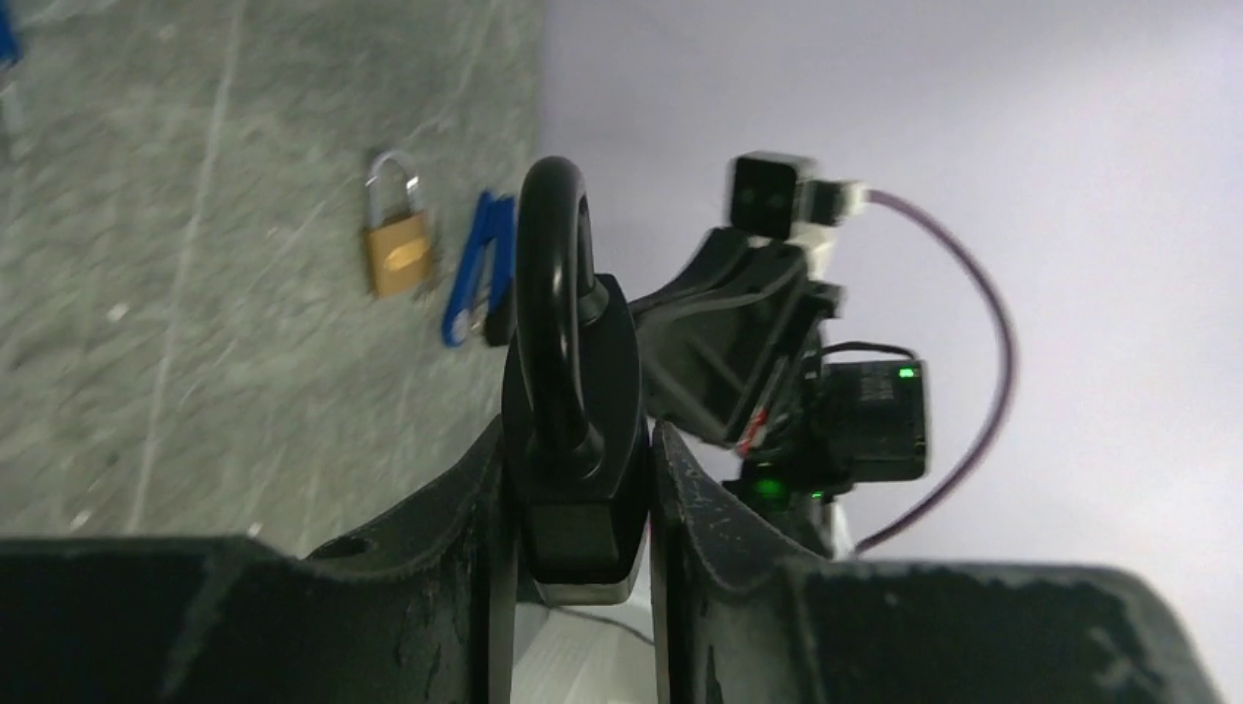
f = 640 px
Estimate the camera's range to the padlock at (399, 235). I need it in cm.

45.9 centimetres

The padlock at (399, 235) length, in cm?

9.9 centimetres

